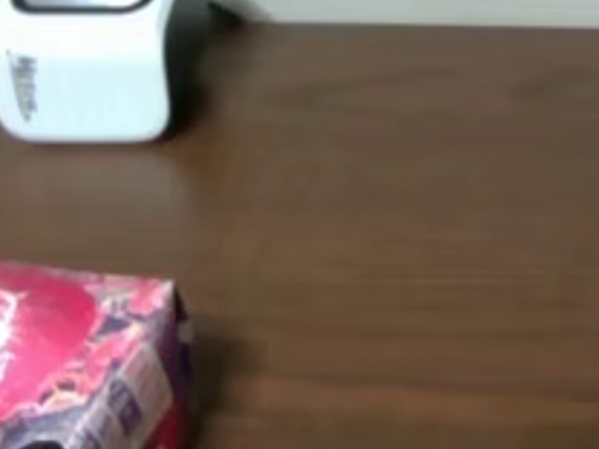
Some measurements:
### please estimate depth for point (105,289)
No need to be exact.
Around 31 cm.

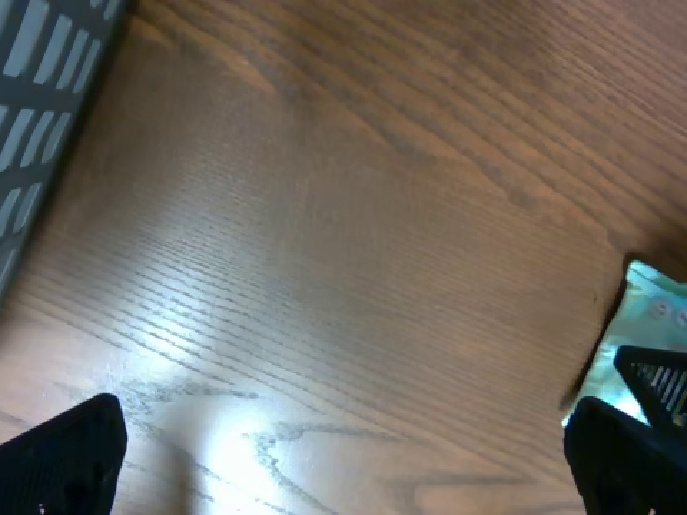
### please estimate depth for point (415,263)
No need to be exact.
Around 31 cm.

